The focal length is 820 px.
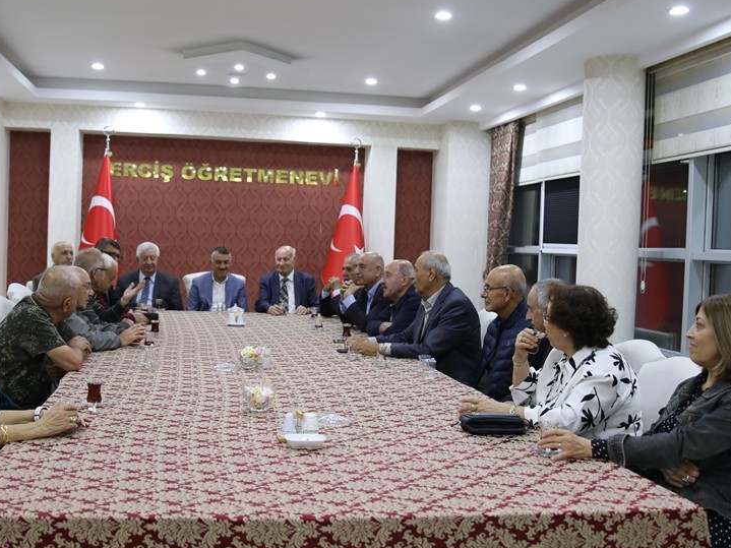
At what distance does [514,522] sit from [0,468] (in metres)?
1.24

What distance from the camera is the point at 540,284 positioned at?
3.68m

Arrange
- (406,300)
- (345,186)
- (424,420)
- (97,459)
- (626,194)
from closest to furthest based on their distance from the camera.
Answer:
1. (97,459)
2. (424,420)
3. (406,300)
4. (626,194)
5. (345,186)

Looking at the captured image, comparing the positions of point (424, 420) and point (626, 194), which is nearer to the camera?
point (424, 420)

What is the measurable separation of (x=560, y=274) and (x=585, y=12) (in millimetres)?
3538

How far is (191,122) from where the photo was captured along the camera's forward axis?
31.2 ft

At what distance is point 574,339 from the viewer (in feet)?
9.02

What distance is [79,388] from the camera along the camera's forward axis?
310 centimetres

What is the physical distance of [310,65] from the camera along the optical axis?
7.98 m

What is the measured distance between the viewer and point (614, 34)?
5.92 metres

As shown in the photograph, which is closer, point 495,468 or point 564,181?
point 495,468

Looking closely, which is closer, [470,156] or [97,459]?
[97,459]

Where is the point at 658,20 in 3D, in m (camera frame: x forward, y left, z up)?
(5.57, -1.91, 1.66)

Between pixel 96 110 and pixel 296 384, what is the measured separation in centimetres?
694

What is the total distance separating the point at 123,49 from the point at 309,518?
660 centimetres

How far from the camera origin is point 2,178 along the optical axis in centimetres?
920

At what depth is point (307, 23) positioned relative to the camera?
649cm

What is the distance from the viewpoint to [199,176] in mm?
9979

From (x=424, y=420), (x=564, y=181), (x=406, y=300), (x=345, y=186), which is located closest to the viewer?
(x=424, y=420)

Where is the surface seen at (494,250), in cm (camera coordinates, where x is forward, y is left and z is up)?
(961, -147, 27)

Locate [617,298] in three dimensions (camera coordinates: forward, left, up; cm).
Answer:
(665, -197, -19)

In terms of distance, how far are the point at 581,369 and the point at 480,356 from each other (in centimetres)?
199

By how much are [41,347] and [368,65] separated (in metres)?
5.19
